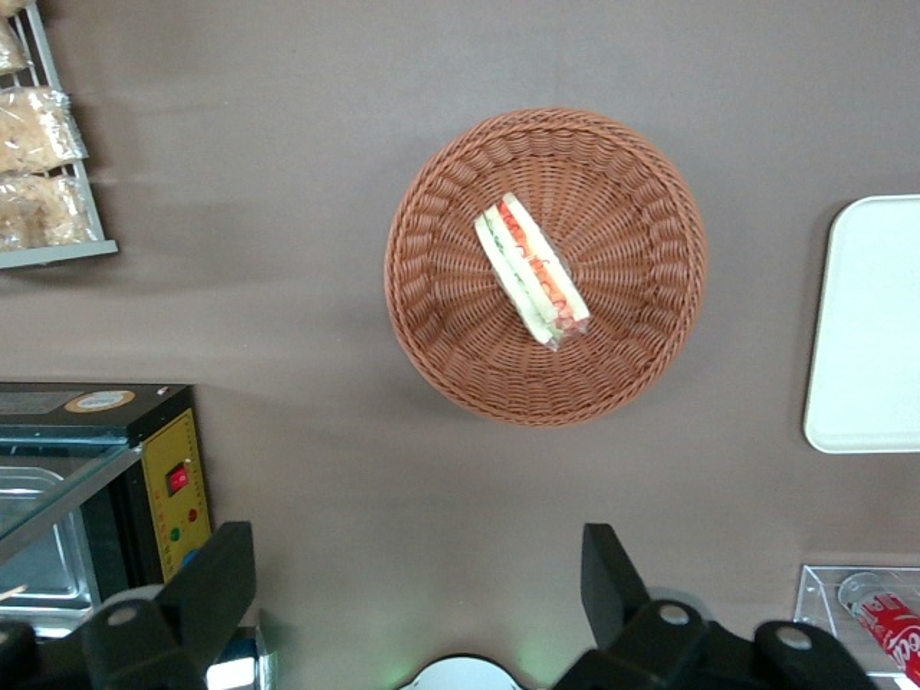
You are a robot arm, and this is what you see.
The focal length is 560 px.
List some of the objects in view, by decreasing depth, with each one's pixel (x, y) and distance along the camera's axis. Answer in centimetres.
- white tray: [864, 394]; 58.2 cm
- red soda can: [894, 627]; 56.6 cm
- gray metal rack: [79, 174]; 54.2 cm
- packaged bread: [58, 204]; 54.1 cm
- packaged bread: [19, 226]; 53.5 cm
- brown wicker basket: [628, 227]; 53.3 cm
- packaged bread: [39, 132]; 52.0 cm
- black yellow warmer machine: [102, 486]; 49.6 cm
- wrapped sandwich: [536, 281]; 46.5 cm

